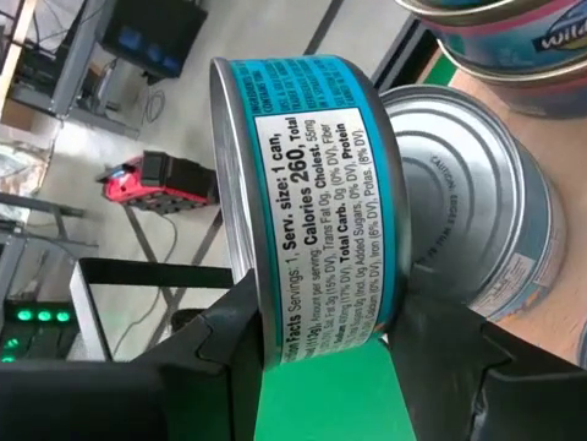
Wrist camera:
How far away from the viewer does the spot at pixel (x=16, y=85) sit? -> 238 cm
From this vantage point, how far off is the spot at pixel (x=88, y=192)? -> 301 cm
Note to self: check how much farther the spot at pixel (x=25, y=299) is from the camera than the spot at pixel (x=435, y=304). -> 270 cm
